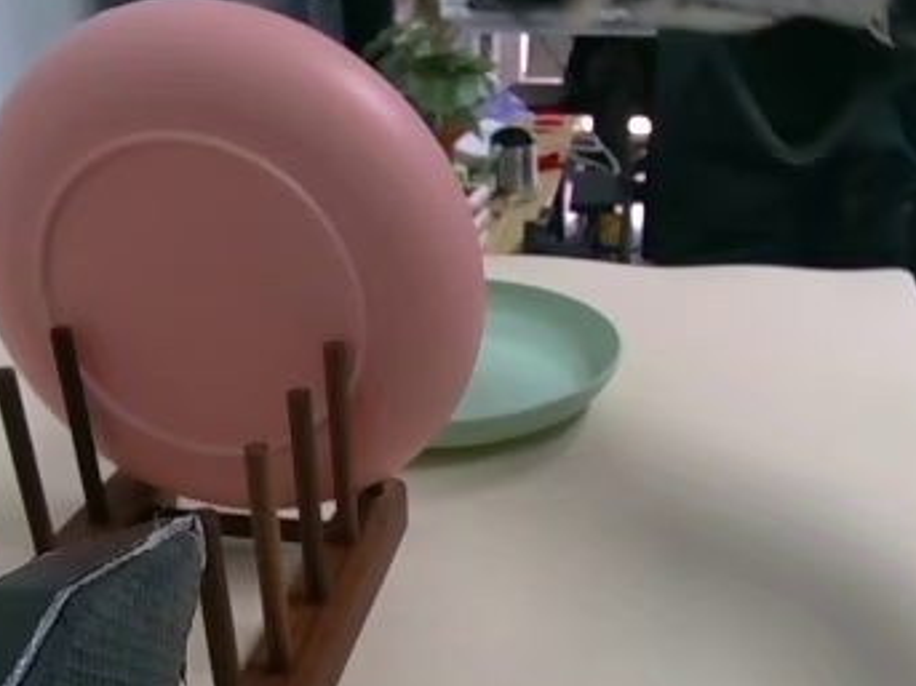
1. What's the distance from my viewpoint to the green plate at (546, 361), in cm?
56.7 cm
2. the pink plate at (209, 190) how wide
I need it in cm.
17.5 cm
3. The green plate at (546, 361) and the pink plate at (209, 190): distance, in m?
0.272 m
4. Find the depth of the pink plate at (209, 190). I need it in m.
0.325 m
